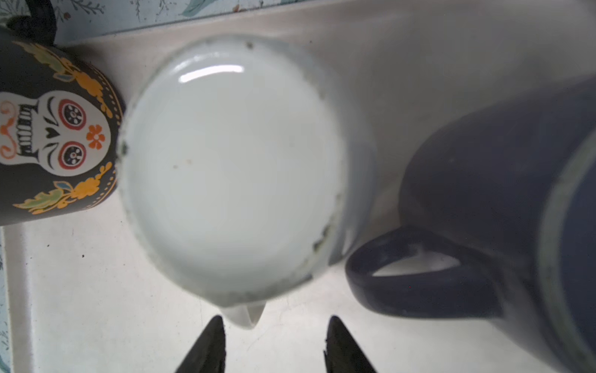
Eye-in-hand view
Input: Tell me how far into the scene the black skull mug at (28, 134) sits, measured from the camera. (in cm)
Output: around 10.5 centimetres
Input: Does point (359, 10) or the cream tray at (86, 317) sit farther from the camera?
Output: the cream tray at (86, 317)
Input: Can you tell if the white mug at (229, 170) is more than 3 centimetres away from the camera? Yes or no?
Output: yes
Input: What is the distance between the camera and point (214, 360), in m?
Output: around 0.075 metres
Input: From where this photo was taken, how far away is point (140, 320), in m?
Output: around 0.172 metres
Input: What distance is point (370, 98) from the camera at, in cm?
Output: around 14.4 centimetres
